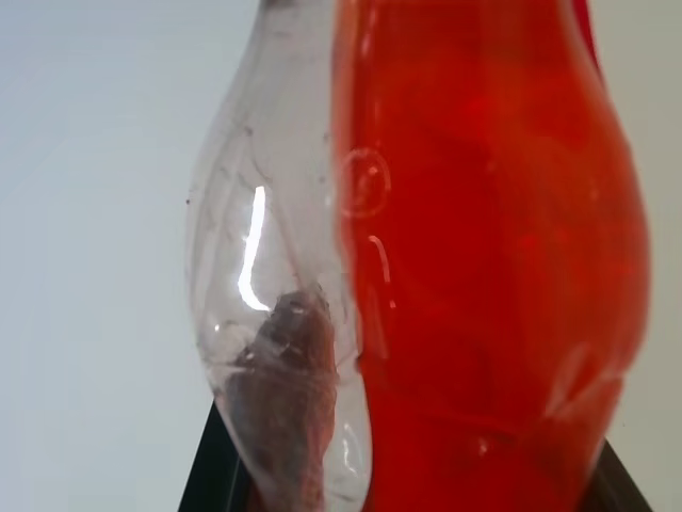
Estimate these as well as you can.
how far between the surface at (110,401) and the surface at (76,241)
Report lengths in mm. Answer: roughly 124mm
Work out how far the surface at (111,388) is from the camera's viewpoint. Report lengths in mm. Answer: I'd estimate 309mm.
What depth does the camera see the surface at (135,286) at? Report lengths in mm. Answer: That's 314mm.
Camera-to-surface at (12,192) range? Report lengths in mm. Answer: Approximately 323mm.
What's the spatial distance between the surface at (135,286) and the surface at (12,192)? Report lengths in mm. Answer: It comes to 125mm.
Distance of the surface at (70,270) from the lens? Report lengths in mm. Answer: The surface at (70,270) sits about 318mm away.
